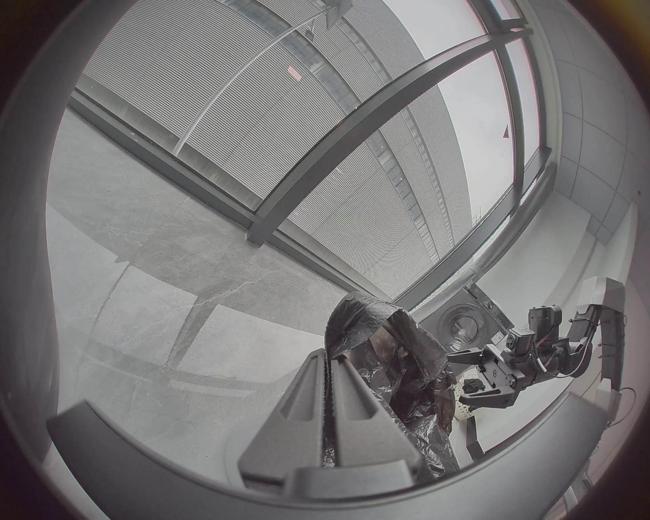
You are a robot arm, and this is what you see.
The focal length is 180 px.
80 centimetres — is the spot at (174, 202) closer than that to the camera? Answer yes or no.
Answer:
yes
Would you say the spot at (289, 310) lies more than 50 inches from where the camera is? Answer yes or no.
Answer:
no
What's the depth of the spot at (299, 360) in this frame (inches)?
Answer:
About 16.4 inches.
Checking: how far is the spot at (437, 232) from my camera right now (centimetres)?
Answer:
That's 115.6 centimetres.
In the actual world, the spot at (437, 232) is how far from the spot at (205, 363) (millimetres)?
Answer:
I get 1451 millimetres.
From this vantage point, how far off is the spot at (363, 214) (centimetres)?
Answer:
It's about 88.9 centimetres away.
